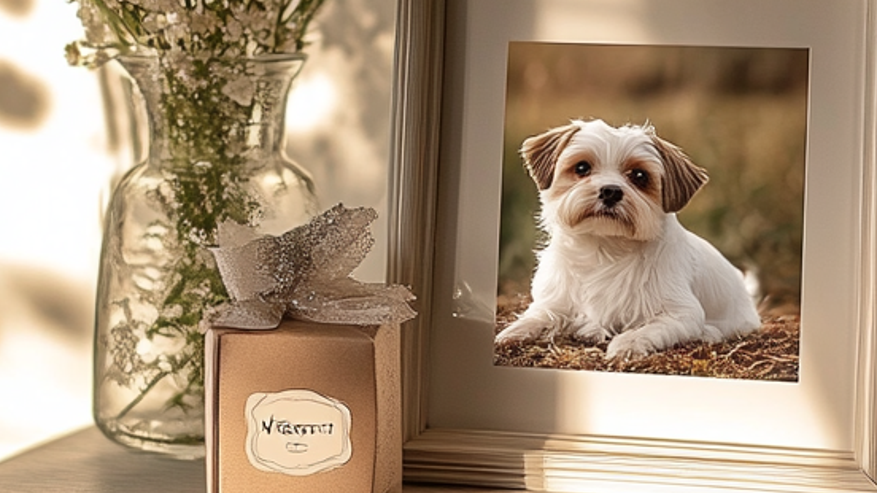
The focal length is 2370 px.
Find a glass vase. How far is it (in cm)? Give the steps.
Position in the image: (180, 229)
Edge pixels: (127, 446), (232, 61)
Span in pixels = √((232 - 127)² + (446 - 61)²) = 399 px
Real span ≈ 14.8 cm
Depth = focal length · real span / span in pixels = 2370 · 14.8 / 399 = 87.9 cm
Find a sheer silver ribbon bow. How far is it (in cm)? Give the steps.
Position in the image: (307, 277)
Edge pixels: (223, 283), (405, 285)
Span in pixels = √((405 - 223)² + (285 - 283)²) = 182 px
Real span ≈ 6.3 cm
Depth = focal length · real span / span in pixels = 2370 · 6.3 / 182 = 82.0 cm
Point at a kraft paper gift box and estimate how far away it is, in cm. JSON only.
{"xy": [304, 376], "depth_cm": 80.1}
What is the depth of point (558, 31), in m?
0.86
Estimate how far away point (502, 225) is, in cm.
86.1
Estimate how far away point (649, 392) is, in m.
0.84
